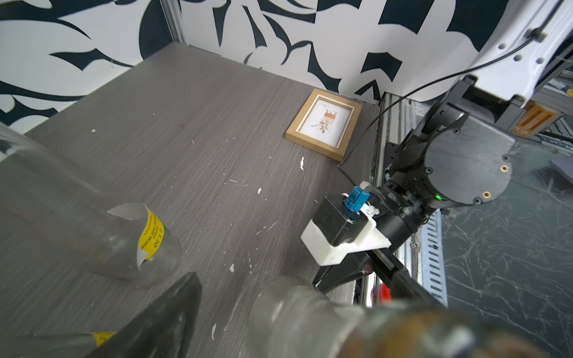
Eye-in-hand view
Tool tip moves 3.4 cm along its heading. Still short of the tall corked bottle at x=62, y=208 afterwards? Reply YES or NO.
YES.
What is the lateral distance, with direction, from the gripper tips to the tall corked bottle at x=62, y=208? No need to be exact.
17 cm to the left.
teleop check: sideways distance from claw to the label at x=152, y=236? No need to be exact.
16 cm to the left.
